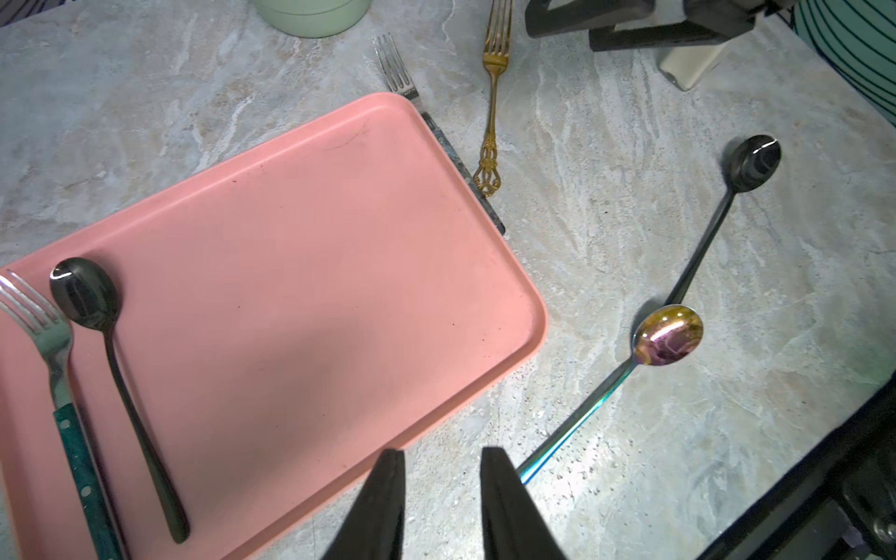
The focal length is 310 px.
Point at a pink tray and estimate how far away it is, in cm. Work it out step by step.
Location: (331, 298)
Edge pixels: (212, 167), (360, 476)
Size in the image = sqrt((360 - 212)^2 + (476 - 167)^2) = 343 px
Physical size: about 27.3 cm
Depth = focal length * physical size / size in the image = 310 * 27.3 / 343 = 24.7 cm
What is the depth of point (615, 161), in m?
0.316
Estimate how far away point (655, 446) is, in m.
0.246
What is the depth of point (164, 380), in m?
0.236
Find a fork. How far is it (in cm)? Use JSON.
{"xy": [496, 57], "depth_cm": 33.9}
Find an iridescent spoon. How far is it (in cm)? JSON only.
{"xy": [667, 337], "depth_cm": 24.8}
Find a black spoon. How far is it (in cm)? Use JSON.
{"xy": [85, 294], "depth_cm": 23.4}
